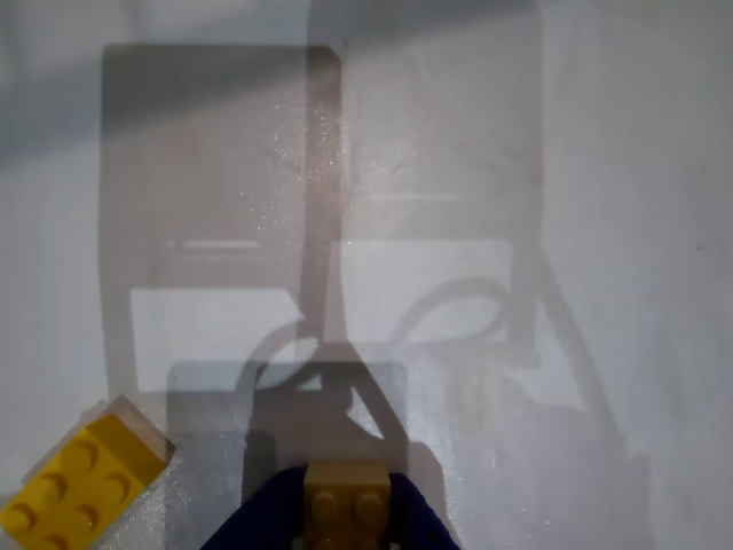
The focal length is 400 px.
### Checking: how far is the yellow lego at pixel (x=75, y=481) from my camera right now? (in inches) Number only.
3.0

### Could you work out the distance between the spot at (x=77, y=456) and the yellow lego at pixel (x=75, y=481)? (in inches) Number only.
0.2

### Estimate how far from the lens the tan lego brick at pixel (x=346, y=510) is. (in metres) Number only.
0.078

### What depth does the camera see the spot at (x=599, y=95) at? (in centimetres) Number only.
8.7

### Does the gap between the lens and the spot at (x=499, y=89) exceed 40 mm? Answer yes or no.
Yes

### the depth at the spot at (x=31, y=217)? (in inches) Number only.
3.3

